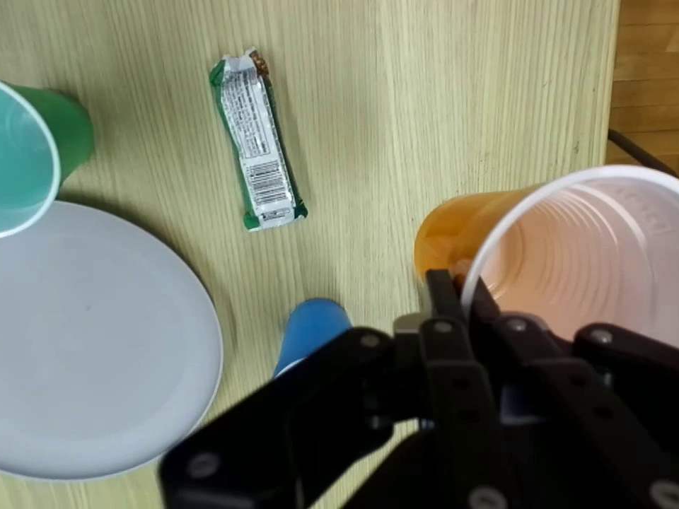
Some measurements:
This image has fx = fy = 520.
**Could you estimate how far the green-wrapped bar near (258, 142) is from the camera?**
The distance between the lens and the green-wrapped bar near (258, 142) is 39.2 cm.

**From the camera, how far is the orange cup near (608, 262)?**
The orange cup near (608, 262) sits 19.3 cm from the camera.

**Between the surface at (495, 483) and the grey plate near (64, 339), which is further from where the shot was taken?**
Between the grey plate near (64, 339) and the surface at (495, 483), the one lying at greater depth is the grey plate near (64, 339).

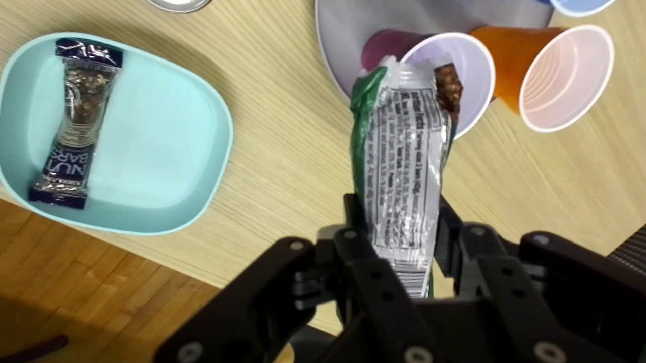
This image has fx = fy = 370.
**Could you estimate how far the green-and-silver wrapped bar near (404, 150) is from the camera?**
The distance between the lens and the green-and-silver wrapped bar near (404, 150) is 12.9 cm.

**From the camera, how far is the surface at (57, 298)?**
The surface at (57, 298) sits 132.0 cm from the camera.

**Between the dark-blue-ended nut bar near (83, 118) and the surface at (407, 224), which is further from where the shot was taken?**
Between the surface at (407, 224) and the dark-blue-ended nut bar near (83, 118), the one lying at greater depth is the dark-blue-ended nut bar near (83, 118).

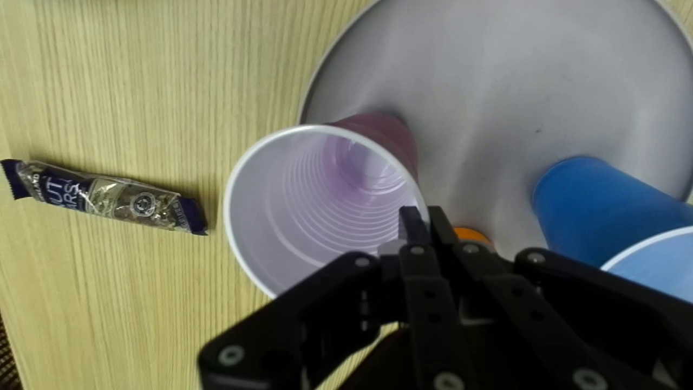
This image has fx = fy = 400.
**Could you estimate how far the blue cup near (606, 216) is from the camera?**
The distance between the lens and the blue cup near (606, 216) is 19.5 cm.

**From the camera, how far is the surface at (449, 193)?**
The surface at (449, 193) sits 29.4 cm from the camera.

**Between the surface at (463, 232) and the surface at (33, 361), which is further from where the shot was taken?**
Between the surface at (33, 361) and the surface at (463, 232), the one lying at greater depth is the surface at (33, 361).

